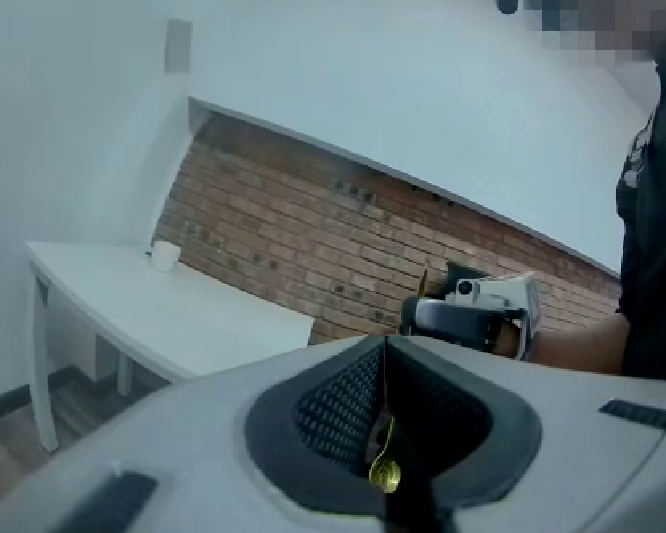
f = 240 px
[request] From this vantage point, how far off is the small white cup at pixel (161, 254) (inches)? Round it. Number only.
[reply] 33
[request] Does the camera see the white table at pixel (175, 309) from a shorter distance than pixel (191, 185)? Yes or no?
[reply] Yes.
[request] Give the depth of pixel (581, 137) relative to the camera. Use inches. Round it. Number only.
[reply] 32
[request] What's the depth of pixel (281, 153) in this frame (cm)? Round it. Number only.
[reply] 101
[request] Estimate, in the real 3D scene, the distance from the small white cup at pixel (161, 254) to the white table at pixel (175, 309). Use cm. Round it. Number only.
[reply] 26
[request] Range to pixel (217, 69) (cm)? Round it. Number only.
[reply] 83
